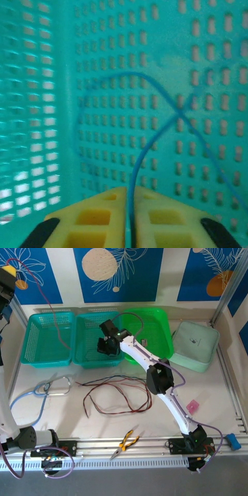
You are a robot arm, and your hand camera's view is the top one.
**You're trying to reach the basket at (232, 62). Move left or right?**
right

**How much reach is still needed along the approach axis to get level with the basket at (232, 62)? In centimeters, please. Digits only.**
5.0

